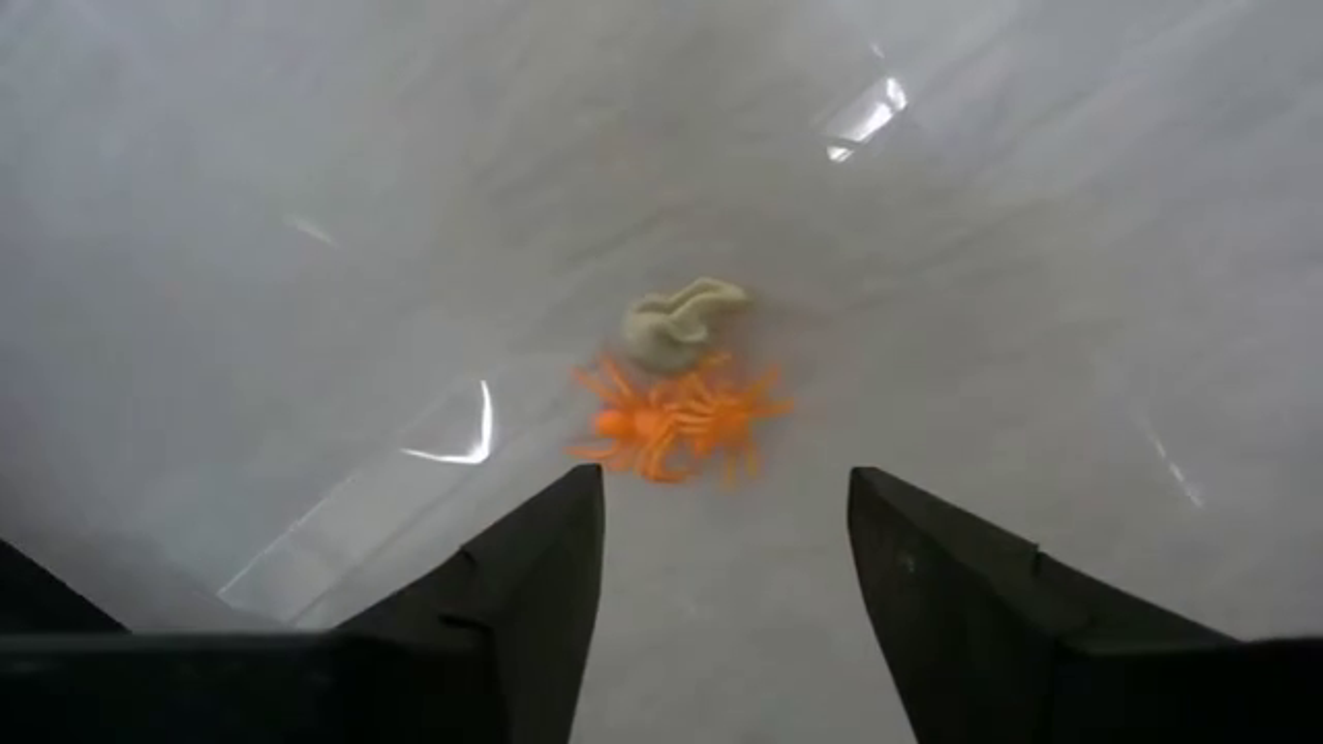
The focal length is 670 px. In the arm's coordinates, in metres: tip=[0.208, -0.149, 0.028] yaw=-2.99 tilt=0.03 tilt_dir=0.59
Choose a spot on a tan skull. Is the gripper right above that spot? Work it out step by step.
Tan skull: pixel (679, 327)
Spot straight below the gripper: (719, 404)
Error right in the image ≈ -0.008 m
Error up in the image ≈ 0.017 m
Image right, in the arm's axes = (cos(yaw), sin(yaw)) = (cos(-2.99), sin(-2.99)) = (-0.989, -0.151)
Image up, in the arm's axes = (-sin(yaw), cos(yaw)) = (0.151, -0.989)
Move = error right × image right + error up × image up = -0.008 × (-0.989, -0.151) + 0.017 × (0.151, -0.989) = (0.010, -0.016) m
New position = tip + move = (0.208, -0.149) + (0.010, -0.016) = (0.218, -0.165) m
Length of the move = √(0.010² + (-0.016)²) = 0.019 m
Lined up (within 0.02 m)? 0.019 < 0.02, so yes
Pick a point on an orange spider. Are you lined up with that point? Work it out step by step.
Orange spider: pixel (672, 420)
Spot straight below the gripper: (719, 404)
Error right in the image ≈ -0.010 m
Error up in the image ≈ -0.004 m
Image right, in the arm's axes = (cos(yaw), sin(yaw)) = (cos(-2.99), sin(-2.99)) = (-0.989, -0.151)
Image up, in the arm's axes = (-sin(yaw), cos(yaw)) = (0.151, -0.989)
Move = error right × image right + error up × image up = -0.010 × (-0.989, -0.151) + (-0.004) × (0.151, -0.989) = (0.009, 0.005) m
New position = tip + move = (0.208, -0.149) + (0.009, 0.005) = (0.217, -0.144) m
Length of the move = √(0.009² + 0.005²) = 0.010 m
Lined up (within 0.02 m)? 0.010 < 0.02, so yes
